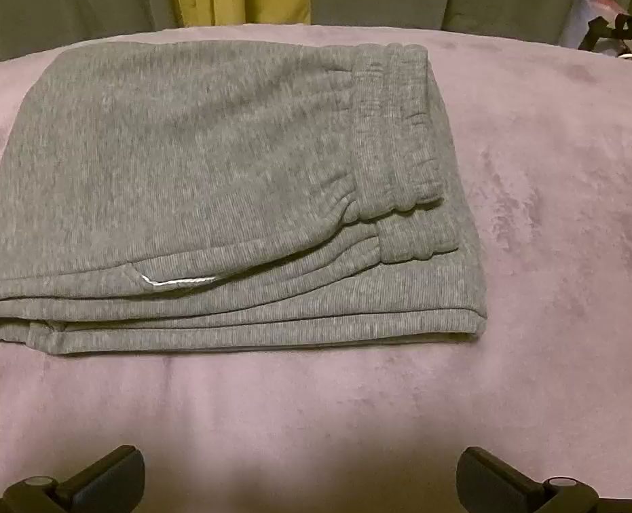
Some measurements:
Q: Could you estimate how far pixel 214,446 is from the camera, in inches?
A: 10.2 inches
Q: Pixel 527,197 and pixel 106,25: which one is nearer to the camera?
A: Pixel 527,197
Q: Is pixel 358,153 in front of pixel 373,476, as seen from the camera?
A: No
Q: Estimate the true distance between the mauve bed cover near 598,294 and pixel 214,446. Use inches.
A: 11.0 inches
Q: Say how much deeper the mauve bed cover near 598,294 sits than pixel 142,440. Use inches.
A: 2.5 inches
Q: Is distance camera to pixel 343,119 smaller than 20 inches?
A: Yes
